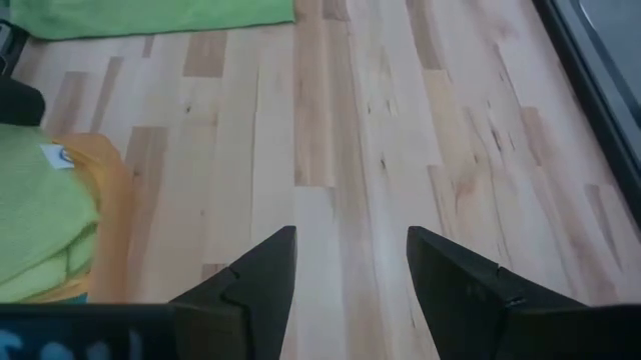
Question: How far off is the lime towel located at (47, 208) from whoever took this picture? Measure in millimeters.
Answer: That's 251 millimetres.

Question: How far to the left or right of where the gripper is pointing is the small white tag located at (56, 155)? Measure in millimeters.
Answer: Best guess: 221 millimetres to the left.

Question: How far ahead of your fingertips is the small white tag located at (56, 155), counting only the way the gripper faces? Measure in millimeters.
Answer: 150 millimetres forward.

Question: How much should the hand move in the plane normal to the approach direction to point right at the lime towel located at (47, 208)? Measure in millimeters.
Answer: Shift 224 millimetres to the left and 52 millimetres down.

